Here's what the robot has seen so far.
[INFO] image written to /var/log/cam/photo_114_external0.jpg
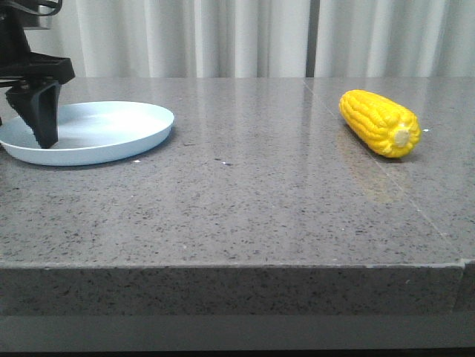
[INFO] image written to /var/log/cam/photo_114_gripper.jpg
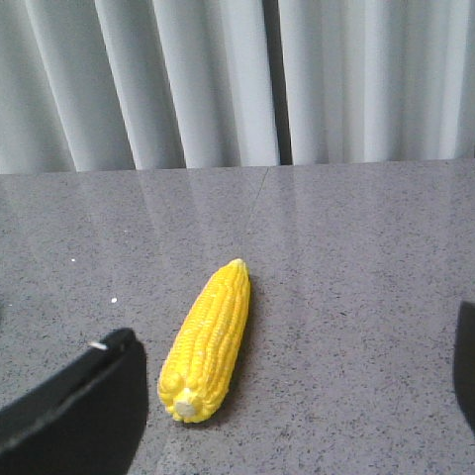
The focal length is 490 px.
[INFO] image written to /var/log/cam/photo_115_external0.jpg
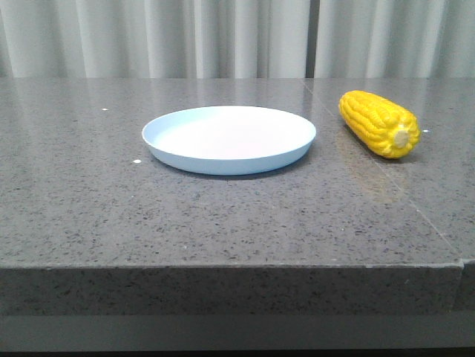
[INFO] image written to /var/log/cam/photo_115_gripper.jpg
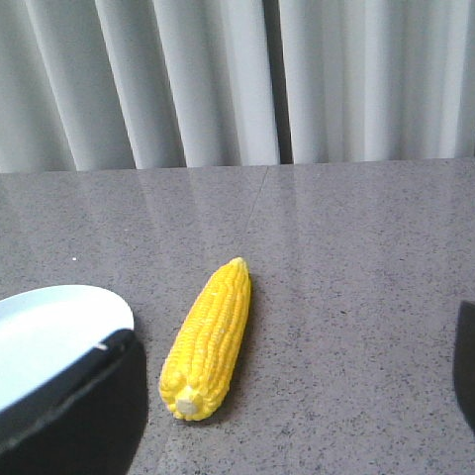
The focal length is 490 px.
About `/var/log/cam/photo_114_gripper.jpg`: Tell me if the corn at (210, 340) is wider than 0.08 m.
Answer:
Nope
